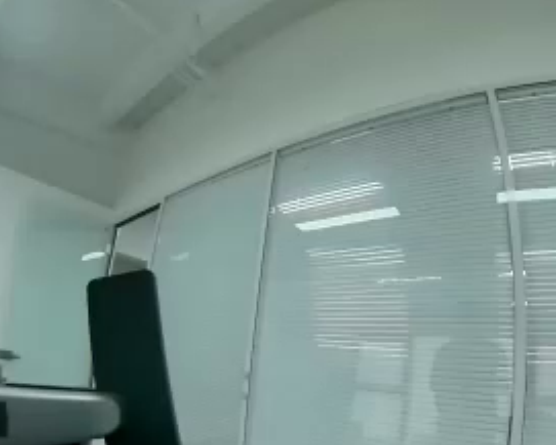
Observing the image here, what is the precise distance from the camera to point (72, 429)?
0.417 feet

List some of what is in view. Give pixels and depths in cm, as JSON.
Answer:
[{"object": "handset", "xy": [134, 378], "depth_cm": 16.8}]

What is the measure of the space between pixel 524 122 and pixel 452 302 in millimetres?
773

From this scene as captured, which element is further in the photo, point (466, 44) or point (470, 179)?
point (466, 44)

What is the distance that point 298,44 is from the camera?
2100mm

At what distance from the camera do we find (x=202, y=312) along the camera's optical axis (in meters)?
1.652

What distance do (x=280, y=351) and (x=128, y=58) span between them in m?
2.689

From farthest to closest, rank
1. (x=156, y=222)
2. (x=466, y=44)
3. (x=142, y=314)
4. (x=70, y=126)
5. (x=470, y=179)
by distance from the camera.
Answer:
(x=70, y=126), (x=156, y=222), (x=466, y=44), (x=470, y=179), (x=142, y=314)

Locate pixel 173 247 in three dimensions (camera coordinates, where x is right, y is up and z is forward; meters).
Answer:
(-0.706, -0.148, 2.078)

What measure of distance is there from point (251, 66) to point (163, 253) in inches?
59.65

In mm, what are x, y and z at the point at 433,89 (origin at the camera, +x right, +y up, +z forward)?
(671, 627, 1304)

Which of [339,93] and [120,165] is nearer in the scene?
[339,93]

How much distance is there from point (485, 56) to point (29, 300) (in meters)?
3.423

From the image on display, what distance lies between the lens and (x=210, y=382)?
55.92 inches

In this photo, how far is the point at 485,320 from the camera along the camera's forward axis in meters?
0.833

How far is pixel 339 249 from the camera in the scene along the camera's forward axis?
128.5cm

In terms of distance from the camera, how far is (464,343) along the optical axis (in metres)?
0.843

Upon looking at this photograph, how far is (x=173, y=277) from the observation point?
1.947m
